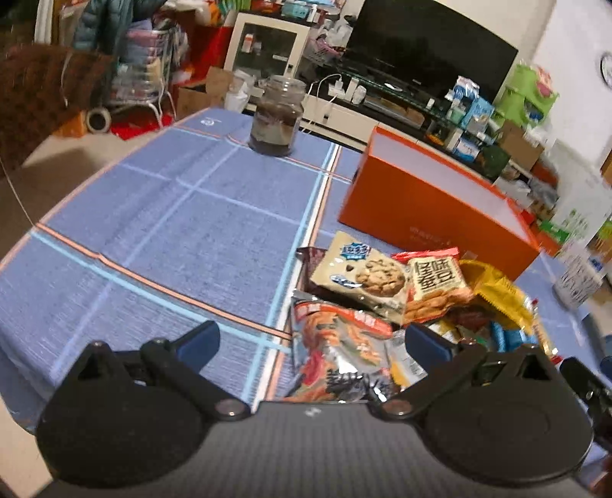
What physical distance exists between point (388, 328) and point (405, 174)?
17.6cm

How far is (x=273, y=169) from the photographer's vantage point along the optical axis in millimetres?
421

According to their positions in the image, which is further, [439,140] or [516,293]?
[439,140]

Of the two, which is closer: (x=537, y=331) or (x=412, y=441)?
(x=412, y=441)

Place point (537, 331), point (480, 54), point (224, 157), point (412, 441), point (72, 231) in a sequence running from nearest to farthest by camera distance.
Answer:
point (412, 441), point (72, 231), point (537, 331), point (224, 157), point (480, 54)

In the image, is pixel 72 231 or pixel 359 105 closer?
pixel 72 231

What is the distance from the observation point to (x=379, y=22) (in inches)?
50.51

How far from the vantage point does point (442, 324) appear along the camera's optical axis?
249 mm

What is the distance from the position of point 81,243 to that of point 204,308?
0.154m

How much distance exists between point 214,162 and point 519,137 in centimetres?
180.0

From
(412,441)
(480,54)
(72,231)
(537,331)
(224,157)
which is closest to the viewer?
(412,441)

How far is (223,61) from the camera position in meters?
1.431

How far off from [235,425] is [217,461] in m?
0.011

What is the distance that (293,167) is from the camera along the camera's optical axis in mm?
443

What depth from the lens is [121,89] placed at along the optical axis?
0.929m

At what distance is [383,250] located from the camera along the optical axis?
355mm

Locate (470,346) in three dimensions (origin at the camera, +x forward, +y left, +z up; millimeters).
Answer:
(88, -56, -33)

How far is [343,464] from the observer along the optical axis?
42mm

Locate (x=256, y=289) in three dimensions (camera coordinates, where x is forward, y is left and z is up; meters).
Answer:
(0.257, 0.054, -0.033)

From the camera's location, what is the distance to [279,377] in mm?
205

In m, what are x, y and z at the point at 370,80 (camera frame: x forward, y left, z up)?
(1.397, -0.316, 0.997)

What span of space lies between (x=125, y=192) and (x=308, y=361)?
29.2 cm

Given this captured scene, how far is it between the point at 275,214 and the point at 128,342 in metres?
0.225
